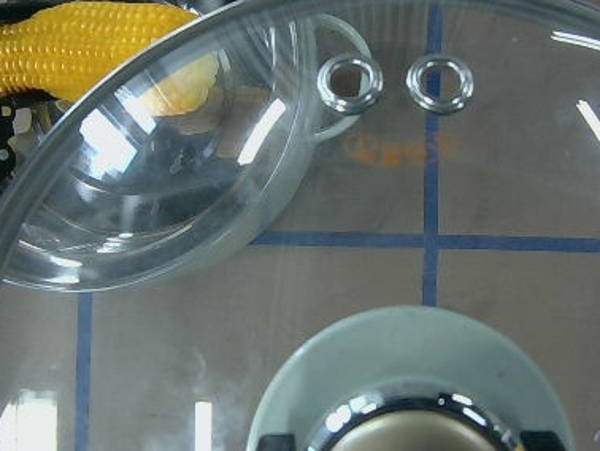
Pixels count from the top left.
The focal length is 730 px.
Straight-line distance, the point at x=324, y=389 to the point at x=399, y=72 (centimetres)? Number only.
10.5
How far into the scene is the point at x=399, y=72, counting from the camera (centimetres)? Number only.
22.2
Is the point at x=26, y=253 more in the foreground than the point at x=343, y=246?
Yep.
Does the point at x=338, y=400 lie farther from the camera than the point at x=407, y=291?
Nope.
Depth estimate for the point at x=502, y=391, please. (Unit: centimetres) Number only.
16.0
